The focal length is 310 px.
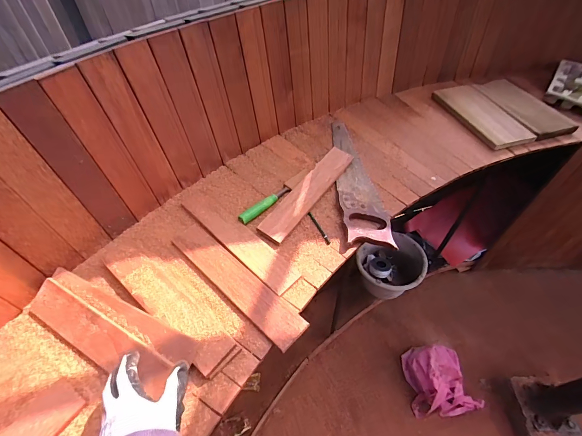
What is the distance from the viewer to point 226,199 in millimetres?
749

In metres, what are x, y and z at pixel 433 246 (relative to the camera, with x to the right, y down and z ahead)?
(0.625, 0.127, 1.359)

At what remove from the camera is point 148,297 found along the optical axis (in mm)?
567

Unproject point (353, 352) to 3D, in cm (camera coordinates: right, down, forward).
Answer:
(26.3, 56.6, 130.9)

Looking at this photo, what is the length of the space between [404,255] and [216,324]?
41.91 inches

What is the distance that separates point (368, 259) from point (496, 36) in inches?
37.02

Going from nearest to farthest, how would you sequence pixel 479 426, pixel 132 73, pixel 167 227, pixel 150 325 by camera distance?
pixel 150 325 → pixel 132 73 → pixel 167 227 → pixel 479 426

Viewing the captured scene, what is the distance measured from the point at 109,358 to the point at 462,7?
4.312 ft

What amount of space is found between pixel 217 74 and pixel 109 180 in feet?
1.099

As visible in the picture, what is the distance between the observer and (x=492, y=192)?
4.244ft

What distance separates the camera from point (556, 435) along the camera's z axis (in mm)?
1032

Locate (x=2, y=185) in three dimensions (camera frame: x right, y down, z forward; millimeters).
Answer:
(-463, -53, 498)

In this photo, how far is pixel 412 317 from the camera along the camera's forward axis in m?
1.390

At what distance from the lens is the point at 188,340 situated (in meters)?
0.509

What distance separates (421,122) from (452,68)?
326 mm

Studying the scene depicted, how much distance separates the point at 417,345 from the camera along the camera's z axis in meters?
1.299

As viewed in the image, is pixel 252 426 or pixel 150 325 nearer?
pixel 150 325

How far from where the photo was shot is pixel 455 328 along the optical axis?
1324mm

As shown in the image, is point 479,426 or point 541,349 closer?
point 479,426

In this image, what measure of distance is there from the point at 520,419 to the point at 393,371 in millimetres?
430

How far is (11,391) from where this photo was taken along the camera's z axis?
0.491 m

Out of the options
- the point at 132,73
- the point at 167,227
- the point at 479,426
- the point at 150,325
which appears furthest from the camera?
the point at 479,426

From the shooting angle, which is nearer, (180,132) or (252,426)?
(180,132)
